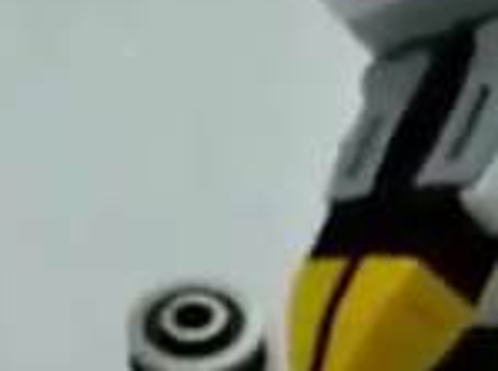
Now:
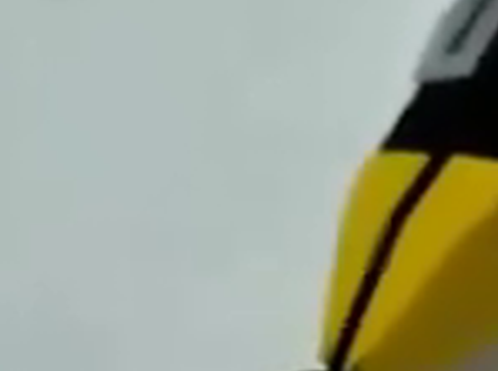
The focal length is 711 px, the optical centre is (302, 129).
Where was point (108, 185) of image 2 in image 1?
[77, 168]
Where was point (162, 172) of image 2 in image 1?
[116, 162]
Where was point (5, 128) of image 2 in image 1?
out of view
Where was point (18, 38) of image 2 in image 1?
[8, 63]
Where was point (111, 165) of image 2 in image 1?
[80, 156]
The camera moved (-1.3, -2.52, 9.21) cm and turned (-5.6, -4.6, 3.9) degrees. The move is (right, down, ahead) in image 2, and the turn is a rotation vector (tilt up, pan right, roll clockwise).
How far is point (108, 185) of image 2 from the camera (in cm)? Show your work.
Same point in image 1: (77, 168)
Lens distortion: too large to triangulate
Depth: about 22.6 cm
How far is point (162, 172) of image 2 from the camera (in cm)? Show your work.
Same point in image 1: (116, 162)
Lens distortion: small
Corrected for the turn = (116, 162) rotated by (5.6, 4.6, -3.9) degrees = (176, 103)
Shift in y = 103 - 172 = -69 px
Pixels from centre = 103 - 129 = -26 px
Depth = (focal length * move down - pixels from centre * move ahead) / shift = (711 * (-2.52) - (-26) * 9.21) / (-69) = (-1791.72 - (-239.46)) / (-69) = -1552.26 / (-69) = 22.5 cm
